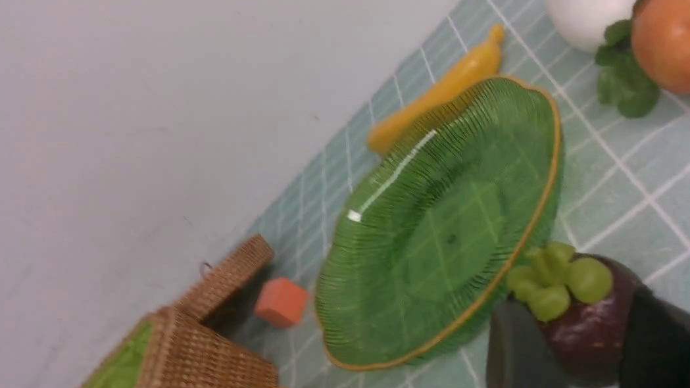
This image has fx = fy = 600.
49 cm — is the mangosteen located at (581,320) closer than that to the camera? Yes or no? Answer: Yes
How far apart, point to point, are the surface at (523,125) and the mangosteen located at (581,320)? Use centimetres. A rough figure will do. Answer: 22 cm
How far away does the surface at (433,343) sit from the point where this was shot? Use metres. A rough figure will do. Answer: 0.37 m
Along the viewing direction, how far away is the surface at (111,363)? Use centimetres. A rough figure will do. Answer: 60 cm
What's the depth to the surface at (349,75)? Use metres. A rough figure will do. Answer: 0.80 m
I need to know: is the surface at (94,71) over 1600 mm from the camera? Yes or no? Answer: No
